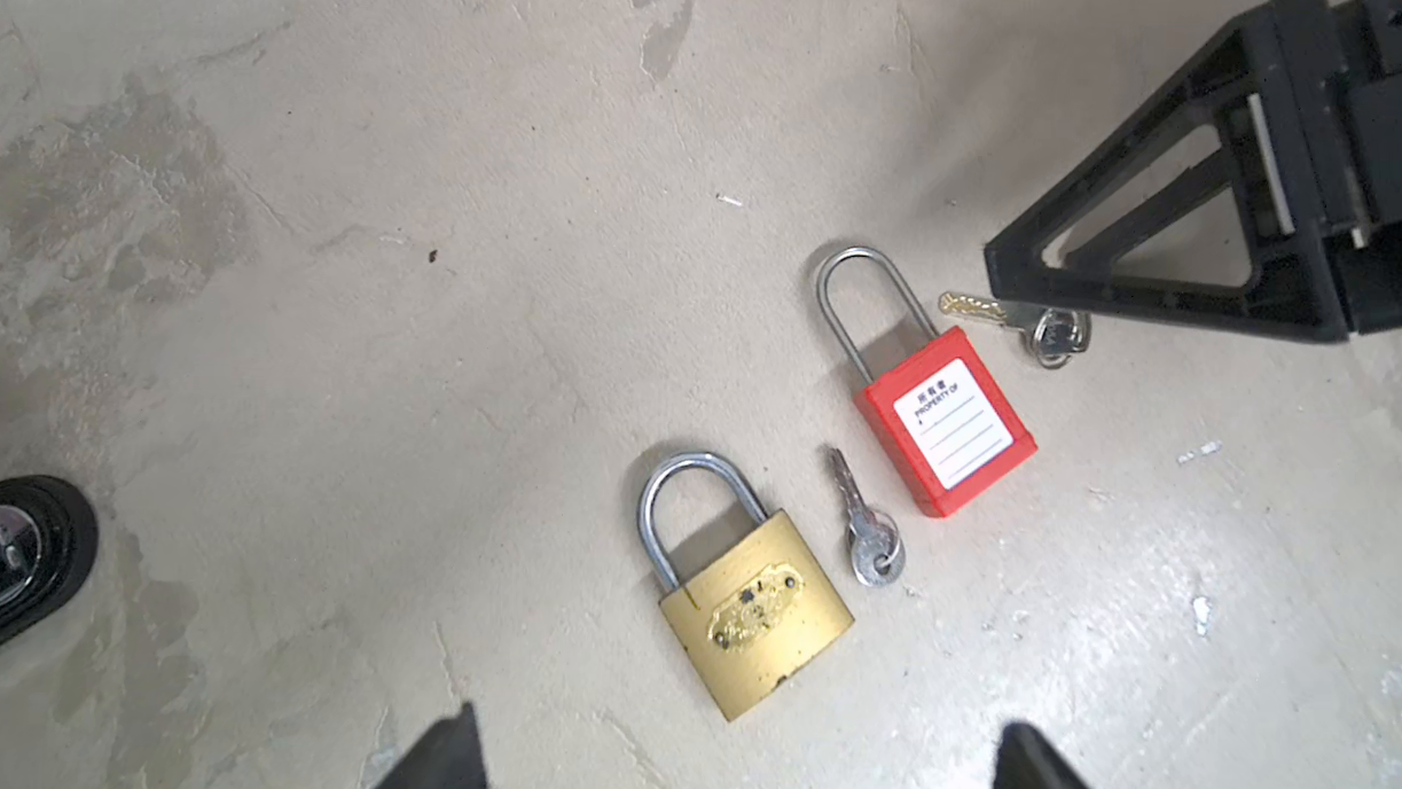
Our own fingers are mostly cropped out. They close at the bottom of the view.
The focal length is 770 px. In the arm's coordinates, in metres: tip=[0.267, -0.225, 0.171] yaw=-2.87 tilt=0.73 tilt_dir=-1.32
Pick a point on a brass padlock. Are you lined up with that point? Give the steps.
Brass padlock: pixel (753, 614)
Spot straight below the gripper: (717, 644)
Error right in the picture ≈ 0.012 m
Error up in the picture ≈ 0.008 m
Picture right, in the arm's axes = (cos(yaw), sin(yaw)) = (cos(-2.87), sin(-2.87)) = (-0.963, -0.268)
Picture up, in the arm's axes = (-sin(yaw), cos(yaw)) = (0.268, -0.963)
Move = error right × picture right + error up × picture up = 0.012 × (-0.963, -0.268) + 0.008 × (0.268, -0.963) = (-0.009, -0.011) m
Target = tip + move = (0.267, -0.225) + (-0.009, -0.011) = (0.258, -0.236) m
Length of the move = √((-0.009)² + (-0.011)²) = 0.014 m
Lined up (within 0.02 m)? 0.014 < 0.02, so yes
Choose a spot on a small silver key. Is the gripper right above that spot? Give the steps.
Small silver key: pixel (876, 541)
Spot straight below the gripper: (717, 644)
Error right in the picture ≈ 0.052 m
Error up in the picture ≈ 0.028 m
Picture right, in the arm's axes = (cos(yaw), sin(yaw)) = (cos(-2.87), sin(-2.87)) = (-0.963, -0.268)
Picture up, in the arm's axes = (-sin(yaw), cos(yaw)) = (0.268, -0.963)
Move = error right × picture right + error up × picture up = 0.052 × (-0.963, -0.268) + 0.028 × (0.268, -0.963) = (-0.043, -0.041) m
Target = tip + move = (0.267, -0.225) + (-0.043, -0.041) = (0.224, -0.266) m
Length of the move = √((-0.043)² + (-0.041)²) = 0.059 m
Lined up (within 0.02 m)? 0.059 ≥ 0.02, so no
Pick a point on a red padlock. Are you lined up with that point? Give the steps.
Red padlock: pixel (945, 422)
Spot straight below the gripper: (717, 644)
Error right in the picture ≈ 0.072 m
Error up in the picture ≈ 0.062 m
Picture right, in the arm's axes = (cos(yaw), sin(yaw)) = (cos(-2.87), sin(-2.87)) = (-0.963, -0.268)
Picture up, in the arm's axes = (-sin(yaw), cos(yaw)) = (0.268, -0.963)
Move = error right × picture right + error up × picture up = 0.072 × (-0.963, -0.268) + 0.062 × (0.268, -0.963) = (-0.053, -0.079) m
Target = tip + move = (0.267, -0.225) + (-0.053, -0.079) = (0.214, -0.304) m
Length of the move = √((-0.053)² + (-0.079)²) = 0.095 m
Lined up (within 0.02 m)? 0.095 ≥ 0.02, so no
